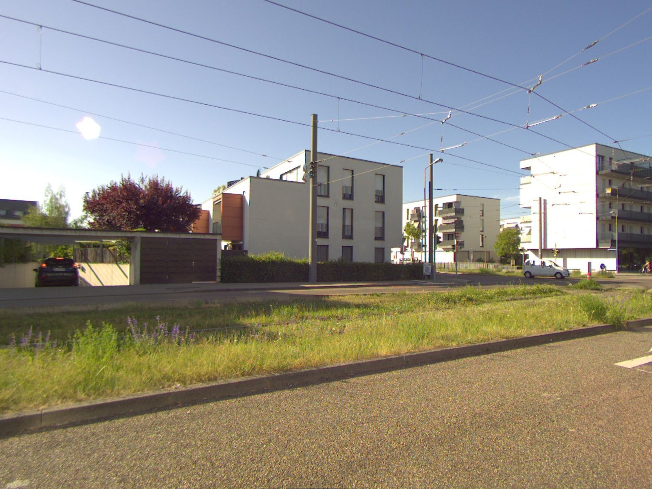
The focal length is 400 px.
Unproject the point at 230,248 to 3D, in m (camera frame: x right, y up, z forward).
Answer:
(-6.22, -0.25, 26.10)

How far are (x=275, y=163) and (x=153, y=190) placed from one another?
10471mm

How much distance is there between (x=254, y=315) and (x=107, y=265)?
825 inches

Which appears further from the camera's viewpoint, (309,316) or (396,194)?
(396,194)

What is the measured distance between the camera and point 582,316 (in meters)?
8.50

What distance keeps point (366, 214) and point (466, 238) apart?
5057 cm

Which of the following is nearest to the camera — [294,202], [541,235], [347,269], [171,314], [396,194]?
[171,314]

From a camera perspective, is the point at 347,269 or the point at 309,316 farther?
the point at 347,269

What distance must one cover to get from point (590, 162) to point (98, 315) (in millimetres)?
61085

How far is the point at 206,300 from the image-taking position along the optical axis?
1260 cm

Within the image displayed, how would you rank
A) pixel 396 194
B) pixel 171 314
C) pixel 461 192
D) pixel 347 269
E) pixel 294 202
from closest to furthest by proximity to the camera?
pixel 171 314 < pixel 347 269 < pixel 294 202 < pixel 396 194 < pixel 461 192

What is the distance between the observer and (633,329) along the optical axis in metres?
7.95

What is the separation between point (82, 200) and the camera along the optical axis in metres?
29.9

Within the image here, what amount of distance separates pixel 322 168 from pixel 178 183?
34.9ft

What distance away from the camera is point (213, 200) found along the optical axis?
29513 millimetres

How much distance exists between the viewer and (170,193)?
92.1ft

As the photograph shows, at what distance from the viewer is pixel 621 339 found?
23.1 ft

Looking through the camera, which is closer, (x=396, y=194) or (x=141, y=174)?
(x=141, y=174)

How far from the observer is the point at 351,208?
103 ft

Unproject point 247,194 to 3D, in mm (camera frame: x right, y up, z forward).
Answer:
(-5257, 3212, 26788)

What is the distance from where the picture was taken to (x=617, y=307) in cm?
951

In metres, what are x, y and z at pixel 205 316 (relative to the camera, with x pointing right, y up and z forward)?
(-2.86, -1.63, 9.42)

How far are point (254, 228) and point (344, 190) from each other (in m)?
8.11
